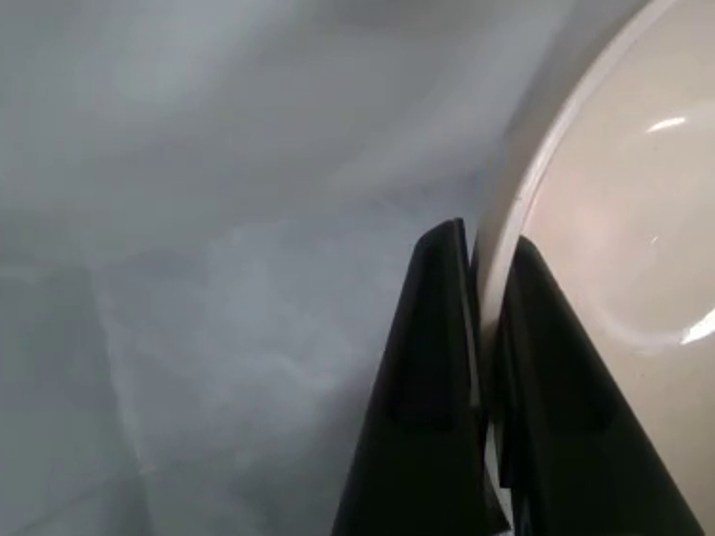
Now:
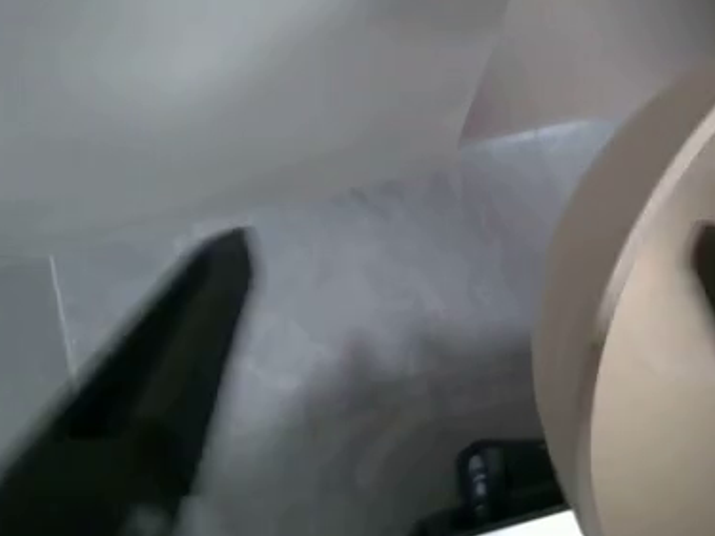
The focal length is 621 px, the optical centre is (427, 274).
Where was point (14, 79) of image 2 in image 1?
[103, 103]
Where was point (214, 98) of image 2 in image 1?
[277, 113]
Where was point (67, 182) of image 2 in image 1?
[128, 195]
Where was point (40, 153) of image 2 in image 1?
[110, 170]
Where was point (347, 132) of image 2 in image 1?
[392, 140]
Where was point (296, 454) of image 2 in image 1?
[334, 453]
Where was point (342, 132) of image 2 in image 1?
[387, 140]
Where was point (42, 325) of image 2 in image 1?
[87, 332]
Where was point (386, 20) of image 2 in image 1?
[446, 35]
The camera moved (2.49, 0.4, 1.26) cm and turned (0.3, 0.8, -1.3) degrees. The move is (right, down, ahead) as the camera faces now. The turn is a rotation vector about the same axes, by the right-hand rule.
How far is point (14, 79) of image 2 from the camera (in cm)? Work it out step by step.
In image 1: (103, 103)
Lens distortion: small
With the camera's turn undone = (103, 103) rotated by (-0.3, -0.8, 1.3) degrees = (96, 98)
Shift in x = 96 - 14 = 82 px
Pixels from centre = 96 - 427 = -331 px
Depth = (focal length * move right - pixels from centre * move ahead) / shift = (621 * 2.49 - (-331) * 1.26) / 82 = (1546.29 - (-417.06)) / 82 = 1963.35 / 82 = 23.9 cm
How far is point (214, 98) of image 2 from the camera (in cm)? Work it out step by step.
In image 1: (277, 113)
Lens distortion: small
With the camera's turn undone = (277, 113) rotated by (-0.3, -0.8, 1.3) degrees = (272, 112)
Shift in x = 272 - 214 = 58 px
Pixels from centre = 272 - 427 = -155 px
Depth = (focal length * move right - pixels from centre * move ahead) / shift = (621 * 2.49 - (-155) * 1.26) / 58 = (1546.29 - (-195.3)) / 58 = 1741.59 / 58 = 30.0 cm
